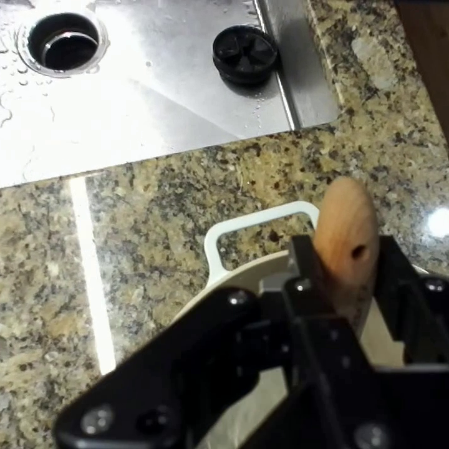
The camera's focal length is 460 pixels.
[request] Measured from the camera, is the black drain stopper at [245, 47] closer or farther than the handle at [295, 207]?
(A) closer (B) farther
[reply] (B)
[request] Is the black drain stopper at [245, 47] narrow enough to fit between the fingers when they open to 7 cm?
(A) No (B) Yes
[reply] (A)
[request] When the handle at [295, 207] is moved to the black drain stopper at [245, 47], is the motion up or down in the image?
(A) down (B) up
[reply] (B)
